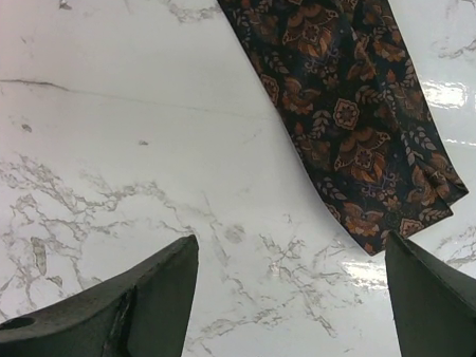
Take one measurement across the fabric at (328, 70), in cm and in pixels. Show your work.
Real size: about 8.9 cm
Endpoints: (272, 100), (399, 33)
Size in the image = sqrt((399 - 272)^2 + (100 - 33)^2) = 144 px
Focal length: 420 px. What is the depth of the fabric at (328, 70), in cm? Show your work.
Depth = focal length * real size / size in the image = 420 * 8.9 / 144 = 26.0 cm
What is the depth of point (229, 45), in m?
0.269
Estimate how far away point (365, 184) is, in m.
0.244
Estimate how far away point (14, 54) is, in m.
0.270
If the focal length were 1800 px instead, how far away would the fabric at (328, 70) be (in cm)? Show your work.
Depth = focal length * real size / size in the image = 1800 * 8.9 / 144 = 111.2 cm
